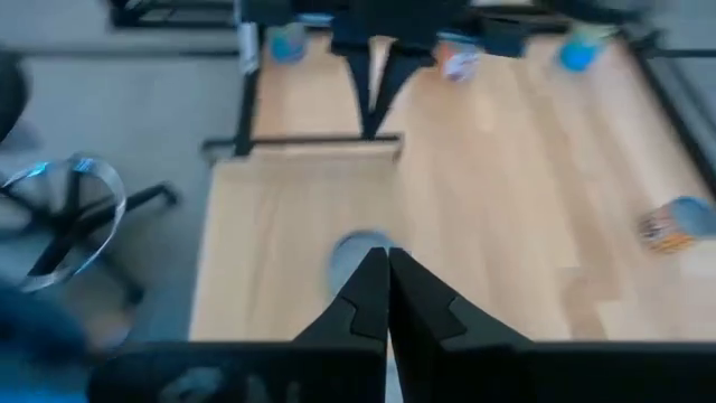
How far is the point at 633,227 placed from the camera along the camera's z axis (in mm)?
532

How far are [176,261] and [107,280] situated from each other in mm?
231

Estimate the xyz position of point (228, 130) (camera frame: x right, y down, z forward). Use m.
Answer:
(-0.565, -0.308, 1.596)

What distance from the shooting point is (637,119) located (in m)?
0.631

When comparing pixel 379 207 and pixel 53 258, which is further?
pixel 53 258

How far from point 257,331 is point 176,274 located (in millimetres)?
1136

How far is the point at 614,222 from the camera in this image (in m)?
0.536

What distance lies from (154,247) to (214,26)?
37.22 inches

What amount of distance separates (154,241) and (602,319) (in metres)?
1.379

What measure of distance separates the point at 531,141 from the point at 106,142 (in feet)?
5.444

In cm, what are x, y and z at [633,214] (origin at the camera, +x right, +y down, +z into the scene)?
(41.8, 2.1, 54.3)

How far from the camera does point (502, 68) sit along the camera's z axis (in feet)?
2.226

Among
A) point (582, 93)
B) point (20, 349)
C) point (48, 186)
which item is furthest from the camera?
point (48, 186)

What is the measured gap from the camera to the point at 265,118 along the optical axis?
604mm

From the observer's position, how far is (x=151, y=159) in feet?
4.941

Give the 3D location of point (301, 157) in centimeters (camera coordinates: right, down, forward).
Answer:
(-6.0, -4.7, 39.2)

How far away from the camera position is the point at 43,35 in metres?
1.835

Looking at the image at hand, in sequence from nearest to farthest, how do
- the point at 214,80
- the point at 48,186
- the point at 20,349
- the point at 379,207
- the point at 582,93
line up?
the point at 379,207 → the point at 582,93 → the point at 20,349 → the point at 48,186 → the point at 214,80

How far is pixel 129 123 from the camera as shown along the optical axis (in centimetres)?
159.0

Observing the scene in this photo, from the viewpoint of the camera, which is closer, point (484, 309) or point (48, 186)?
point (484, 309)

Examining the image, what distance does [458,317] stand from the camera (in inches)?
2.48

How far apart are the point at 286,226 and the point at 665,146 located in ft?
2.131

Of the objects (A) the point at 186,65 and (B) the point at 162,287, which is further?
(A) the point at 186,65
